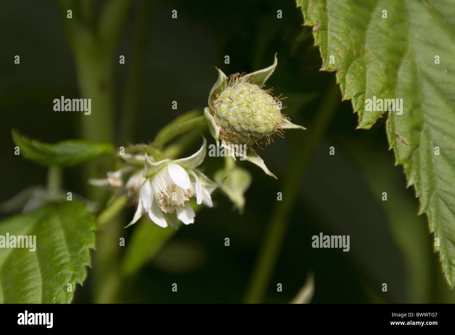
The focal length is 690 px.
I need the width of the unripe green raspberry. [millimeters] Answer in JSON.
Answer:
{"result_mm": 12}
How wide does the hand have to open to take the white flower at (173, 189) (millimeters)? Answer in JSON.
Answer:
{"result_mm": 19}
